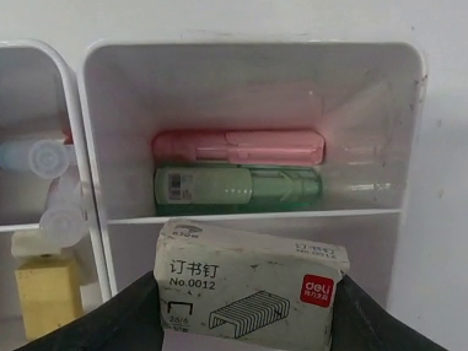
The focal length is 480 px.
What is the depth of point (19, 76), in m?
0.14
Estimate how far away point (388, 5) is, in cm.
26.8
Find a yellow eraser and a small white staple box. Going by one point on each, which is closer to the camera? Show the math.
Yellow eraser: at (48, 280), depth ≈ 19.4 cm
Small white staple box: at (231, 284), depth ≈ 13.4 cm
Compare the depths: 13.4 < 19.4
Answer: small white staple box
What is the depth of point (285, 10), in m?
0.26
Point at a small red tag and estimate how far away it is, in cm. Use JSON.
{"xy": [318, 287], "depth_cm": 13.3}
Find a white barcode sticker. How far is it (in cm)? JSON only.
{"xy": [178, 182], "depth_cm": 22.9}
